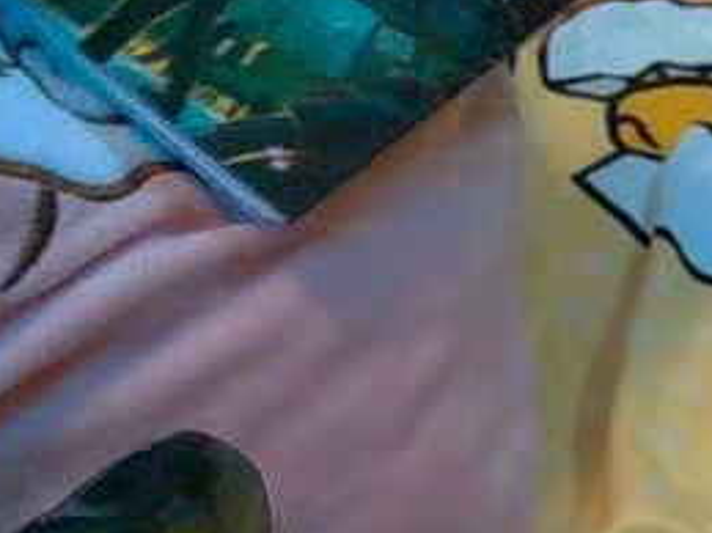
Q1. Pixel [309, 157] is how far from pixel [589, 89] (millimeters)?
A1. 296 millimeters

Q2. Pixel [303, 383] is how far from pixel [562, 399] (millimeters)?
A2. 127 millimeters

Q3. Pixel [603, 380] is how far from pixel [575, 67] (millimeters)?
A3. 213 millimeters

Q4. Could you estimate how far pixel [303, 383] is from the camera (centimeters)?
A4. 21.8 centimeters

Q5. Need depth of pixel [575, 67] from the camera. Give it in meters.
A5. 0.500 meters

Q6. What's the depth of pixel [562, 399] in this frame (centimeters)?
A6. 32.3 centimeters

